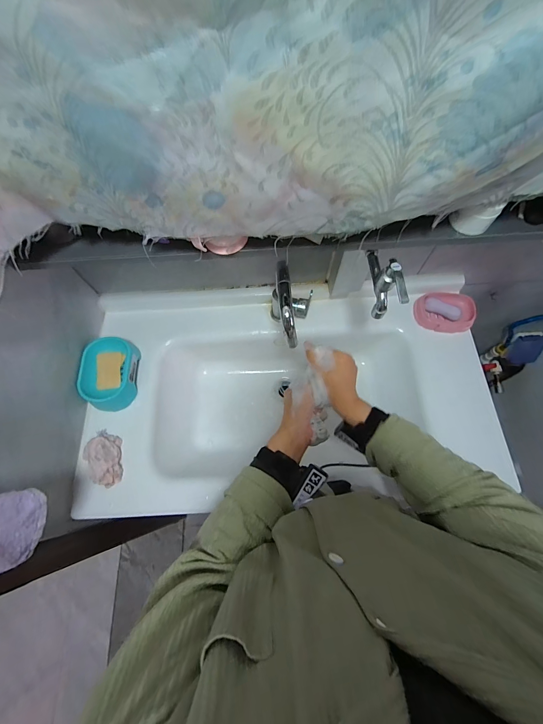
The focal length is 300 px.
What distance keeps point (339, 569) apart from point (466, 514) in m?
0.192

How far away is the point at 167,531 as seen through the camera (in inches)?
50.95

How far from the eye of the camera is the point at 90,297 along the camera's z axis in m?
0.706

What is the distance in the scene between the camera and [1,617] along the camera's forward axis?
1.122 metres

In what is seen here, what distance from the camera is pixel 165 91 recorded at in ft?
0.844

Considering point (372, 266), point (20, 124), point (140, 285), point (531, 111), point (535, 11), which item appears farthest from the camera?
point (140, 285)

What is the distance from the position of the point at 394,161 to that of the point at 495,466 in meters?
0.612

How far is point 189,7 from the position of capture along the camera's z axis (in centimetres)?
21.5

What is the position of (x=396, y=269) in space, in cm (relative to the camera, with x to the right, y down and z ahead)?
(18.0, -13.2, 43.4)

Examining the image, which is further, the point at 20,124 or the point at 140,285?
the point at 140,285

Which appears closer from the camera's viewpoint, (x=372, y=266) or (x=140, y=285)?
(x=372, y=266)

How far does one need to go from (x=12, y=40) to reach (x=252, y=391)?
2.342 feet

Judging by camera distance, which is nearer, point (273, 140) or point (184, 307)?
point (273, 140)

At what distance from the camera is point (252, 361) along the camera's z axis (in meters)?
0.825

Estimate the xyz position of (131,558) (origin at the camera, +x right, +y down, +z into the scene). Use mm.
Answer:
(-577, 810, 1243)

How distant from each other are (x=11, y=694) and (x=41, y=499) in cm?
136.9

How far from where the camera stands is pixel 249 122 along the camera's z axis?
0.924 ft

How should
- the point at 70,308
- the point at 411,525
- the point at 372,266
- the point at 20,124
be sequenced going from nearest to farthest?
1. the point at 20,124
2. the point at 411,525
3. the point at 372,266
4. the point at 70,308

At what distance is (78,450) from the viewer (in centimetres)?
64.9

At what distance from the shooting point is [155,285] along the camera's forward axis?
715 millimetres

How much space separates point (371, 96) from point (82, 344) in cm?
67.7

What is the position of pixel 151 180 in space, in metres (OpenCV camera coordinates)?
(-0.131, -0.198, 0.328)

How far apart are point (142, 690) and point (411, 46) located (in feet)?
1.701
